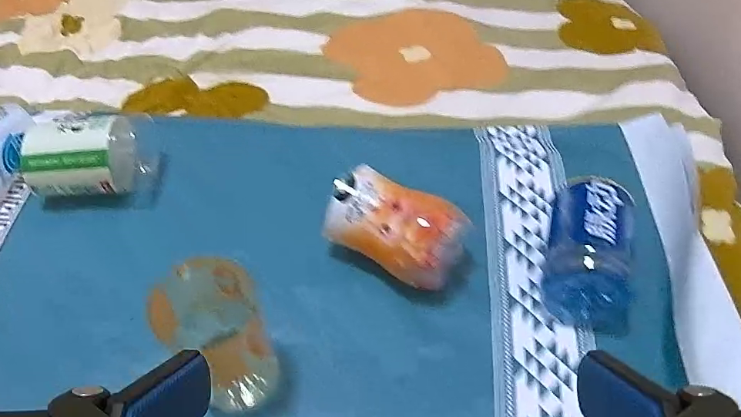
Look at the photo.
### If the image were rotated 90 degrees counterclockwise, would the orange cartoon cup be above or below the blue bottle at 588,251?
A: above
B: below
B

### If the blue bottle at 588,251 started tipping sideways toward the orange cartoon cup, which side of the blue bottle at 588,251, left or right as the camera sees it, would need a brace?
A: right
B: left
B

